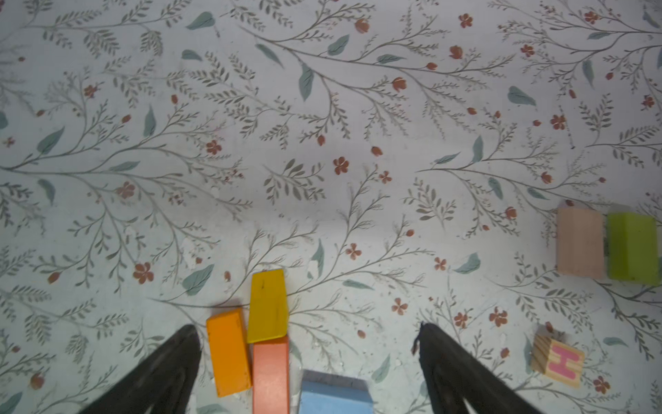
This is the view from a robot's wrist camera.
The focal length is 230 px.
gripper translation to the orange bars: 6.7 centimetres left, then 10.3 centimetres down, then 6.1 centimetres forward
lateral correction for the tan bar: Right
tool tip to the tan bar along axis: 11.1 centimetres
